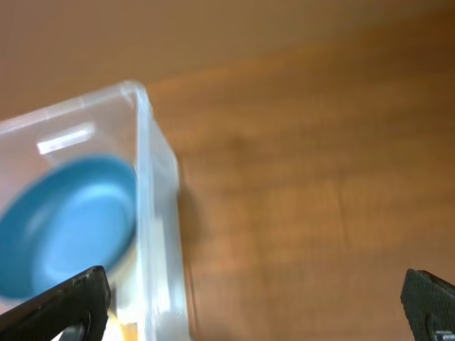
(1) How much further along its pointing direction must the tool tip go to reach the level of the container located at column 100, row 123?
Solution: about 0.335m
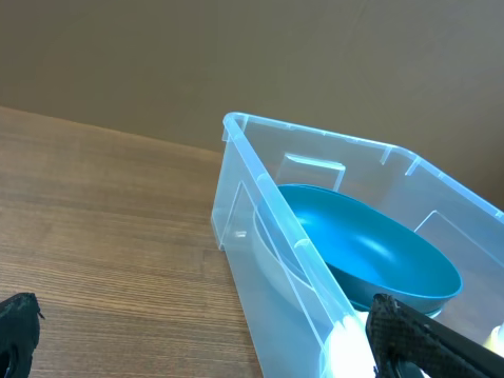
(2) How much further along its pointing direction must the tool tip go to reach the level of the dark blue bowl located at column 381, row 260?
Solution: about 0.249m
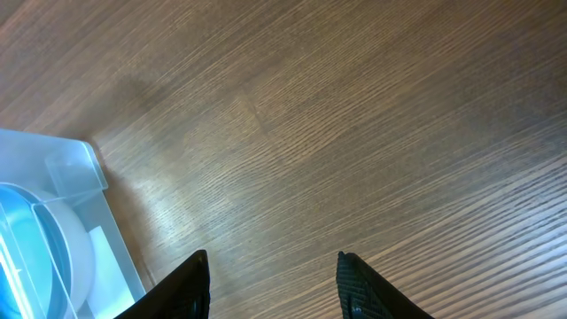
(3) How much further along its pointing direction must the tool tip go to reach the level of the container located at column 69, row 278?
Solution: about 0.147m
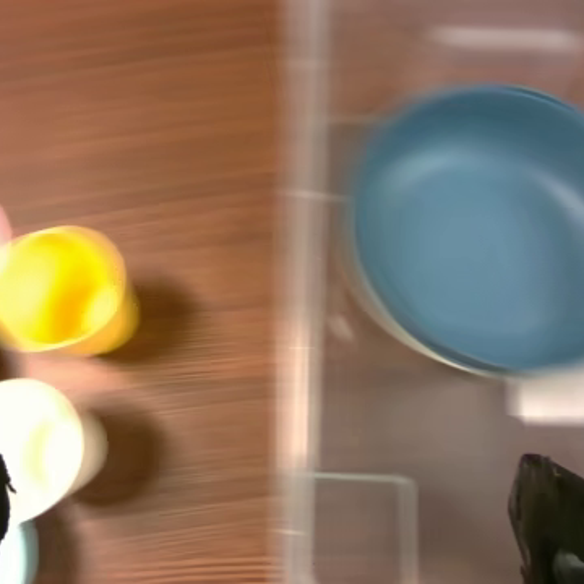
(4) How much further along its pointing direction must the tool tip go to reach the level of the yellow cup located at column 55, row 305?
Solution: about 0.255m
